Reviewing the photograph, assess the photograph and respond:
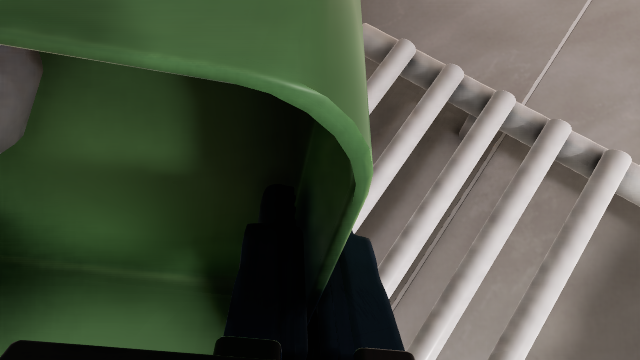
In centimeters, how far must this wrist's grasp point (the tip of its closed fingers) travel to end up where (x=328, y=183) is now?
6.9

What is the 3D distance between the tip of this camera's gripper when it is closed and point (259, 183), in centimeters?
2.7

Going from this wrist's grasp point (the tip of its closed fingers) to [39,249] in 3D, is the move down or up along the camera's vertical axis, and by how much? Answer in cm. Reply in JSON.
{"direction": "down", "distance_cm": 2.1}

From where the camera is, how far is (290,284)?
0.097 metres

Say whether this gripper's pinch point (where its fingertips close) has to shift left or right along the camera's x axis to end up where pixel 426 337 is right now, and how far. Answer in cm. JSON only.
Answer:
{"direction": "right", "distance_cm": 9.2}

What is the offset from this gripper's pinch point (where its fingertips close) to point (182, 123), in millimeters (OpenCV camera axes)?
(-41, -35, -10)

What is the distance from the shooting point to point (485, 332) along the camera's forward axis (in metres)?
0.421

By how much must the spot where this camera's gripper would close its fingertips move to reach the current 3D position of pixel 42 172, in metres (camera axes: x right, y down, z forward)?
(-0.105, -0.018, 0.013)

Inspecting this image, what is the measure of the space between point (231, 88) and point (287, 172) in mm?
43

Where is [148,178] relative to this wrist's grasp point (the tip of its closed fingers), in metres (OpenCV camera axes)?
(-0.063, -0.016, 0.014)

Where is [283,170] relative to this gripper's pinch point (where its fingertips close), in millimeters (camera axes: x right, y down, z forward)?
(-7, -19, 8)

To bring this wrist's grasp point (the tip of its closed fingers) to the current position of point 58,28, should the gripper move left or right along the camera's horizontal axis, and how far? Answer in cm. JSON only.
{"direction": "left", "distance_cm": 2.1}

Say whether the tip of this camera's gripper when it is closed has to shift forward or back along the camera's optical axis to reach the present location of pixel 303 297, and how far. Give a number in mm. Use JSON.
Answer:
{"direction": "back", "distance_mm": 58}

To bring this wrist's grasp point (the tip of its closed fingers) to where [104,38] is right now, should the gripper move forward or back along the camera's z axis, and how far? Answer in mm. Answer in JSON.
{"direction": "back", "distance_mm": 108}

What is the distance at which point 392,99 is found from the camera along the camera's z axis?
0.516m

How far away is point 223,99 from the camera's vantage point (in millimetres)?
134

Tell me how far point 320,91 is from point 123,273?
21.7cm

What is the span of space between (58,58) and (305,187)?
85 mm

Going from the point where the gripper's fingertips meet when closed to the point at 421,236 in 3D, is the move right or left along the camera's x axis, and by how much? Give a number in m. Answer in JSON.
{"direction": "right", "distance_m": 0.094}

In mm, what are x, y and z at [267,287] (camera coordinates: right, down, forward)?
(-12, 24, 93)
